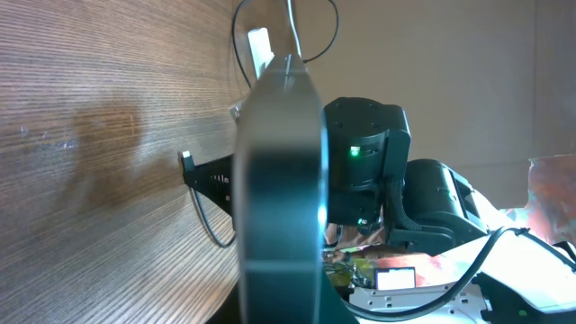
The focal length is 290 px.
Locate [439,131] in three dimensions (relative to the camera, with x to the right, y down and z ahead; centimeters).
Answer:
(46.4, -9.5, 89.1)

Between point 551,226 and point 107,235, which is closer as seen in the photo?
point 107,235

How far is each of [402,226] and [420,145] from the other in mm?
753

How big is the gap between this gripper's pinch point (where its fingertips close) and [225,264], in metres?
0.341

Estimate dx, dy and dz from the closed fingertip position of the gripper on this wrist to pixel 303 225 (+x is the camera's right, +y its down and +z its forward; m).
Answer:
(0.004, -0.023, -0.044)

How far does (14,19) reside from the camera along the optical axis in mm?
180

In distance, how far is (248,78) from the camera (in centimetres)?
52.1

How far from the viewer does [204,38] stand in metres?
0.389

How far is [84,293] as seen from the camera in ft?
0.691

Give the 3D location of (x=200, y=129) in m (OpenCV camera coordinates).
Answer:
(-0.111, -0.042, 0.367)

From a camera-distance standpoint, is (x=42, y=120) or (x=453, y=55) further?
(x=453, y=55)

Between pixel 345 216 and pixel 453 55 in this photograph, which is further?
pixel 453 55

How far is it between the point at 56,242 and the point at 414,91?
91.8 cm

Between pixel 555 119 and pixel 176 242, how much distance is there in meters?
1.022

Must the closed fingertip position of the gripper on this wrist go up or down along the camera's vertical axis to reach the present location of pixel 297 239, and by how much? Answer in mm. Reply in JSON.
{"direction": "up", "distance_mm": 20}

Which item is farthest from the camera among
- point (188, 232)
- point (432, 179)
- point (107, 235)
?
point (188, 232)

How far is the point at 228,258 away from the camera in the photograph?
0.413 meters

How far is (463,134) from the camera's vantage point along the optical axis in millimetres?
875

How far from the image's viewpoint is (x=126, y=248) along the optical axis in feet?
0.817

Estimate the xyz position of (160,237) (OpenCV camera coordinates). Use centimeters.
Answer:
(-12.7, 7.4, 28.9)

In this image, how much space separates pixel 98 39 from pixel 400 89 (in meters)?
0.836

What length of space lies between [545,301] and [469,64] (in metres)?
0.719

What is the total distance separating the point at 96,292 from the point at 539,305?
1.434ft

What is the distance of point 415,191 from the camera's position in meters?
0.256

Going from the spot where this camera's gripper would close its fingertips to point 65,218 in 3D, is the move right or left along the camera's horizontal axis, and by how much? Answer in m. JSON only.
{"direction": "left", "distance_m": 0.155}

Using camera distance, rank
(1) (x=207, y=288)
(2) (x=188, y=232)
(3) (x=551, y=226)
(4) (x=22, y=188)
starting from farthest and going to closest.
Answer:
(3) (x=551, y=226) → (1) (x=207, y=288) → (2) (x=188, y=232) → (4) (x=22, y=188)

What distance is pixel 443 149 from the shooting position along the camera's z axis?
899 millimetres
